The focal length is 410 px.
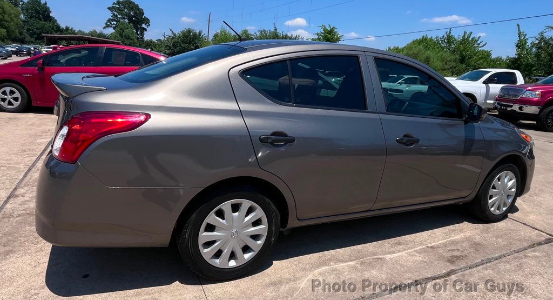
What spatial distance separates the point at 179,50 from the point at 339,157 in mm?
37983

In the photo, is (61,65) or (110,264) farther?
(61,65)

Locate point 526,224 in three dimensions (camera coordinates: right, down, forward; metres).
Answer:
(2.59, 0.76, 4.26)

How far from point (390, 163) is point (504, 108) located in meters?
10.5

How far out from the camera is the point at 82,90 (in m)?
2.56

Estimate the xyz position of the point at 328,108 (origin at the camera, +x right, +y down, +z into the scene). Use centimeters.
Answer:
(39, -30, 306)

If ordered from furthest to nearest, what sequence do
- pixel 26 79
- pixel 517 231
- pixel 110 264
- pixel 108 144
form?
1. pixel 26 79
2. pixel 517 231
3. pixel 110 264
4. pixel 108 144

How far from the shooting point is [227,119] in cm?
263

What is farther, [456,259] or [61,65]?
[61,65]

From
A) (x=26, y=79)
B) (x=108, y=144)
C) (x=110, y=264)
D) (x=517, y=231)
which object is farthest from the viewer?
(x=26, y=79)

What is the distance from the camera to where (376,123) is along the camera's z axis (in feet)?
10.5

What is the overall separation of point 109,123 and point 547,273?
340 cm

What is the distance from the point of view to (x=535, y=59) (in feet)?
77.0

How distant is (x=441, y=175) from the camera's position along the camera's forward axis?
3598mm

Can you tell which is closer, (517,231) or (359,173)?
(359,173)

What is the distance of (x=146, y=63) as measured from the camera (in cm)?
867

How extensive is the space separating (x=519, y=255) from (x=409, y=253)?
961 mm

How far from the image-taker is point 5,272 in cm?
276

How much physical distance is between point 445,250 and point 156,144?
2607mm

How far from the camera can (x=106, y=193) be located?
2389 millimetres

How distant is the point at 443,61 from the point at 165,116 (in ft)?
123

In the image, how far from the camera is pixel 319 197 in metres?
3.03

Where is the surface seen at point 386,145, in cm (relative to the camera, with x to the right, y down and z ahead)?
(85, -3, 320)
